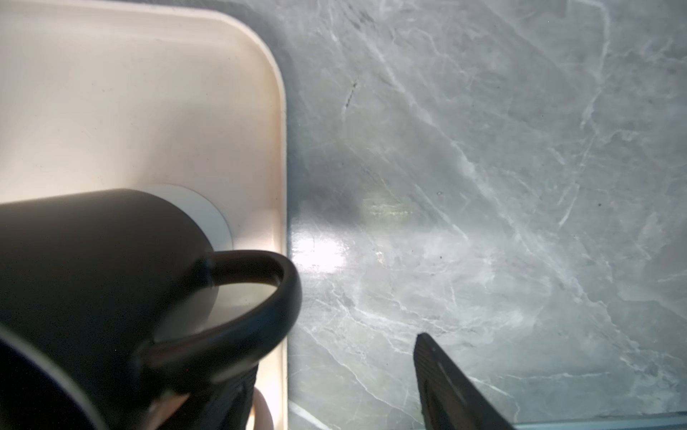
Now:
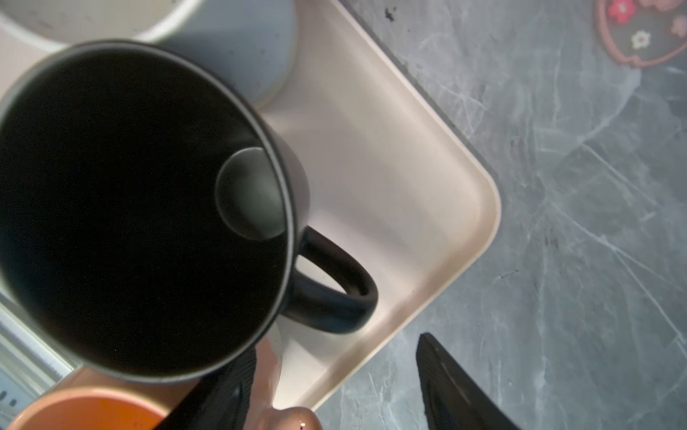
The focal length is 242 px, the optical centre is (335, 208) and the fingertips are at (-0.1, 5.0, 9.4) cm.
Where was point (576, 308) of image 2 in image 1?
[443, 64]
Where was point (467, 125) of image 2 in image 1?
out of view
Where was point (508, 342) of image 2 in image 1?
[408, 160]
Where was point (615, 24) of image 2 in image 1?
out of view
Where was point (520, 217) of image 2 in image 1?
[308, 26]
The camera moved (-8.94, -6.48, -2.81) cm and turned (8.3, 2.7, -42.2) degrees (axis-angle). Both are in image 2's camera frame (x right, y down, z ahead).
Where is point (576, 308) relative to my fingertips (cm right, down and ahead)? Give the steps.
In image 1: (443, 64)
Lens distortion: small, but non-square pixels can throw off triangulation
Depth by eye ≈ 17.0 cm
Right of the camera ≈ 17.0 cm
Down from the camera ≈ 6.6 cm
From the fingertips = (right, down, depth) - fingertips = (17.0, 6.6, 17.0) - (-0.1, 5.0, 9.4) = (17.1, 1.6, 7.6) cm
Between the fingers? no
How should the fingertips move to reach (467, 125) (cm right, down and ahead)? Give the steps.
In image 1: out of view, so can't triangulate
Depth by eye ≈ 15.7 cm
Right of the camera ≈ 8.6 cm
Down from the camera ≈ -5.0 cm
From the fingertips = (right, down, depth) - fingertips = (8.6, -5.0, 15.7) - (-0.1, 5.0, 9.4) = (8.7, -10.0, 6.3) cm
Between the fingers? no
